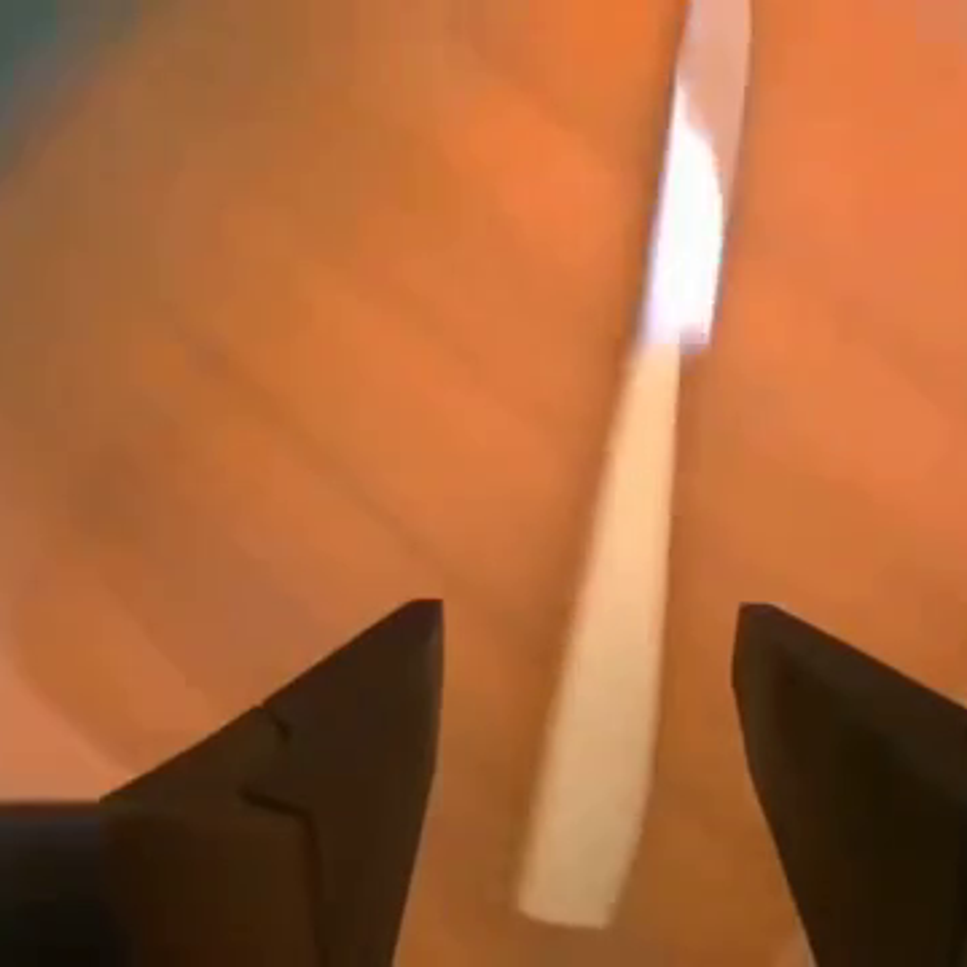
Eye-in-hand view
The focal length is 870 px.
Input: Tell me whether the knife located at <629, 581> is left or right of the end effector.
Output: Right, that's it.
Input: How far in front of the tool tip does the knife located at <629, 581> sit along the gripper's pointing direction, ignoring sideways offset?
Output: Around 0.061 metres forward.
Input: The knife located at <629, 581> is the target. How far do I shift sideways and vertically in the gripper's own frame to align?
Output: Move 0.011 metres right and 0.023 metres down.
